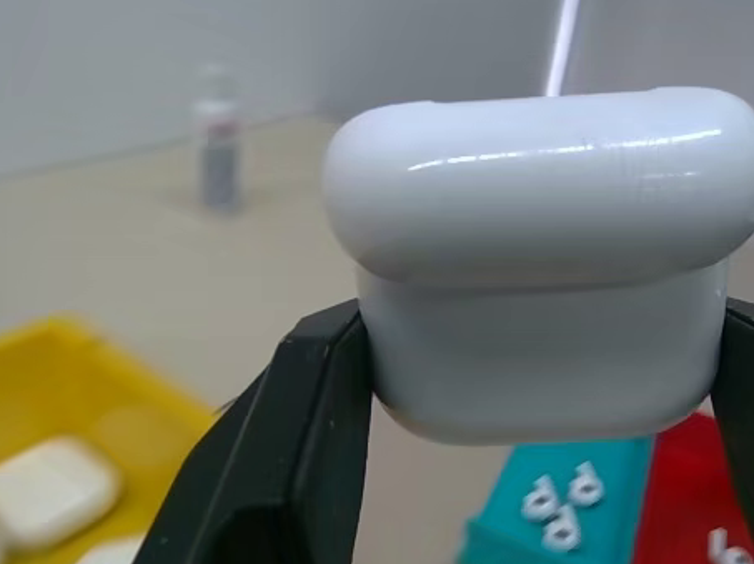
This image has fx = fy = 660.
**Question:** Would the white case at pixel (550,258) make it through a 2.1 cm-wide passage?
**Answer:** no

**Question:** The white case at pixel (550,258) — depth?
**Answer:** That's 7.5 cm.

